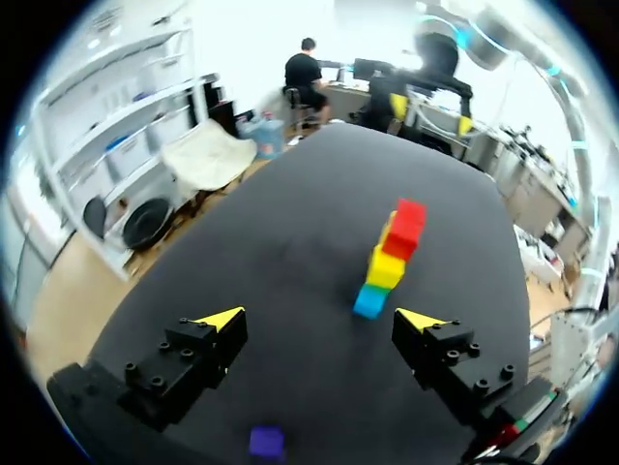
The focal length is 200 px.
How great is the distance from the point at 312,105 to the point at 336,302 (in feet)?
7.791

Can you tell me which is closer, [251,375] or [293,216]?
[251,375]

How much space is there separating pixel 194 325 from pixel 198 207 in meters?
1.453

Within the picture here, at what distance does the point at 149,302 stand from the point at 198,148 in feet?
4.224

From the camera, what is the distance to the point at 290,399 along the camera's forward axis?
16.9cm

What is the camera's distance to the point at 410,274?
0.284m

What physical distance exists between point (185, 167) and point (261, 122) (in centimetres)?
107.7

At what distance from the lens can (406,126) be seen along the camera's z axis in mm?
1839

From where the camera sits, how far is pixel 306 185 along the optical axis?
1.369ft

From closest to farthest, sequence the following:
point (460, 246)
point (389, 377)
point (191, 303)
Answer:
1. point (389, 377)
2. point (191, 303)
3. point (460, 246)

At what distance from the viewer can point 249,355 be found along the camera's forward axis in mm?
200

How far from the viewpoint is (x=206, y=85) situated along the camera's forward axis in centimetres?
118.5

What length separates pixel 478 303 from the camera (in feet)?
0.806

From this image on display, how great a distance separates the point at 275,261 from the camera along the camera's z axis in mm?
291

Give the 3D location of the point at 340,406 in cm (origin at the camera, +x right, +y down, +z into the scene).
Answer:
(2.4, 18.5, 16.6)

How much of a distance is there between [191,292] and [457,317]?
0.393 meters

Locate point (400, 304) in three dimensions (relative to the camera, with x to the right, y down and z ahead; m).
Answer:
(0.112, 0.092, 0.252)

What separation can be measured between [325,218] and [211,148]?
131.9 cm

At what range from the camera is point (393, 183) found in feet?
1.460

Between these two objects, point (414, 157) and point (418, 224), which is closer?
point (418, 224)

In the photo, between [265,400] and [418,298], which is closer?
[265,400]

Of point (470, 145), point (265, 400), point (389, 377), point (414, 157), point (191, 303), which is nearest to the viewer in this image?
point (265, 400)

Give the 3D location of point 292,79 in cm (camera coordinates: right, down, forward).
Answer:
(-28.5, -169.1, 170.7)
